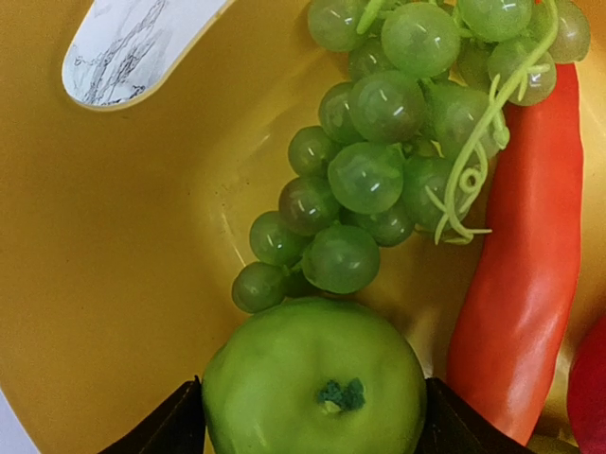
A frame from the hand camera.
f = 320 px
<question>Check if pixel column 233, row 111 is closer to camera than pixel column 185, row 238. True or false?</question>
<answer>true</answer>
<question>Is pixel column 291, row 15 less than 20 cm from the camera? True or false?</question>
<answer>true</answer>
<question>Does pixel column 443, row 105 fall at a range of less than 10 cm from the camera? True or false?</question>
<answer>true</answer>
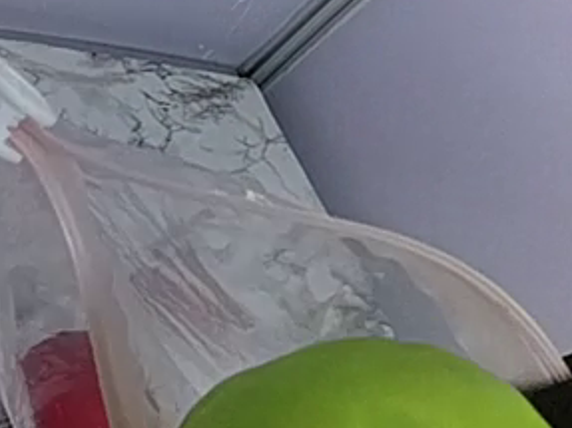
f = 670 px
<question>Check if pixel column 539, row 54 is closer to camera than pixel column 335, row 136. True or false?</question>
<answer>true</answer>
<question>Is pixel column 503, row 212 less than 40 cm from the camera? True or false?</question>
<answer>false</answer>
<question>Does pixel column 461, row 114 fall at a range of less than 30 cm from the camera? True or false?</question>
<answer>false</answer>
